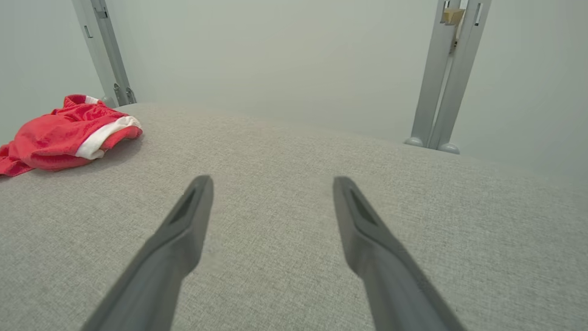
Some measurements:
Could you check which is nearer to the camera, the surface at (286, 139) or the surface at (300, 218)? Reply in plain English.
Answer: The surface at (300, 218) is closer to the camera.
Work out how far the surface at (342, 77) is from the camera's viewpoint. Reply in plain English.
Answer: It's 67.9 centimetres away.
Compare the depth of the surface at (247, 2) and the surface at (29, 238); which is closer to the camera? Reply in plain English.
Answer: the surface at (29, 238)
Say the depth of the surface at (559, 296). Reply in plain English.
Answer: Roughly 20.5 centimetres.
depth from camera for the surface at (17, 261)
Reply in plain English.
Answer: 22.8 centimetres.
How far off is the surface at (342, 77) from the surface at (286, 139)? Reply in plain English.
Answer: About 34.5 centimetres.
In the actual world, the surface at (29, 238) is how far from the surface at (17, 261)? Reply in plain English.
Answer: Looks like 2.5 centimetres.
